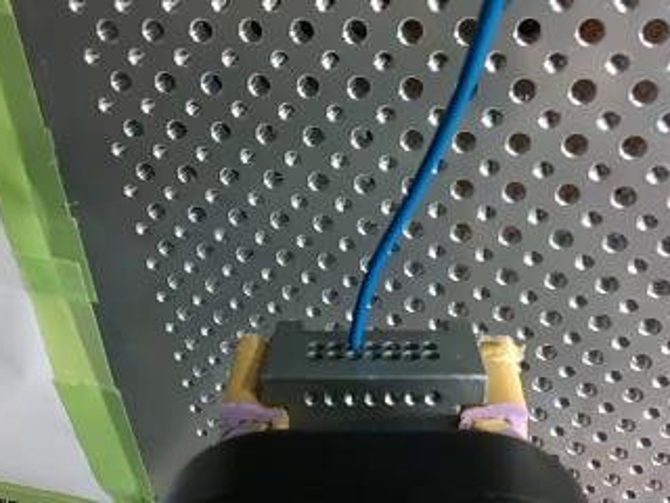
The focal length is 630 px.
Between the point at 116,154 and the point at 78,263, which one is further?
the point at 78,263

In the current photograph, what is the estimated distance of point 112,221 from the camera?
1.009 feet

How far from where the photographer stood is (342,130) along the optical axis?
251 millimetres

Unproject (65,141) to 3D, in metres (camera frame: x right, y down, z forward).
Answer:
(-0.119, -0.049, 0.290)

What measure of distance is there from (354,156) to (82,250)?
0.509ft

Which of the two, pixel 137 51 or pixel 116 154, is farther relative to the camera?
pixel 116 154

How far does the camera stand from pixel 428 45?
0.736ft

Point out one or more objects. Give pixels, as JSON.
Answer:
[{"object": "grey connector block", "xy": [371, 378]}, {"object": "blue cable", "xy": [419, 177]}]

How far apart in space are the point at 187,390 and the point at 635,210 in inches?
9.97

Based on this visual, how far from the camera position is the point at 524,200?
246mm

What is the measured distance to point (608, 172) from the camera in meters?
0.232

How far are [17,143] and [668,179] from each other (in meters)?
0.276

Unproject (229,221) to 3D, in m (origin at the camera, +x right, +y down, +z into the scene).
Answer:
(-0.048, -0.014, 0.289)

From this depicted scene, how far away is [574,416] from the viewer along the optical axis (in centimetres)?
29.9

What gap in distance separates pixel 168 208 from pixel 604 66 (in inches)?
7.52

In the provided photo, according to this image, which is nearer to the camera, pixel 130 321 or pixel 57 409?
pixel 130 321

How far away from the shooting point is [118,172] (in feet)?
0.955

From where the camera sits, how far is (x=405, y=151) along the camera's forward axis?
0.248 meters
